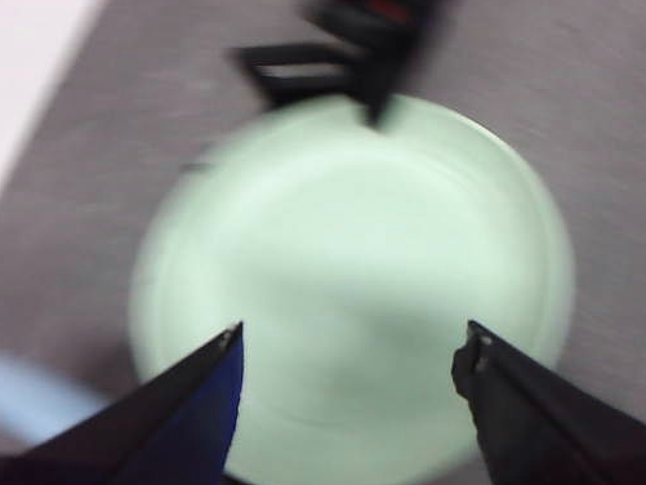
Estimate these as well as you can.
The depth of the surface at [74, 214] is 65.1 centimeters.
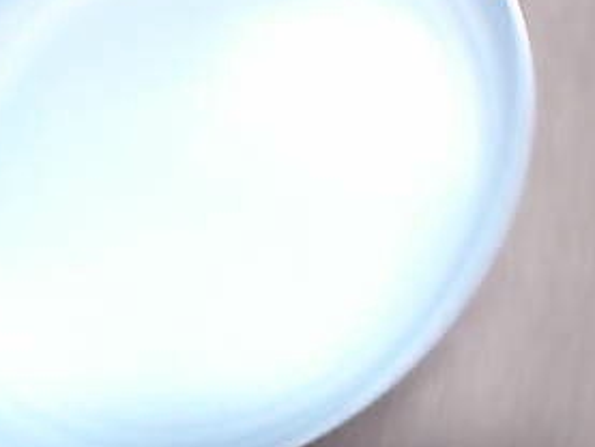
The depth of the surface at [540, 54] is 34.8 centimeters.
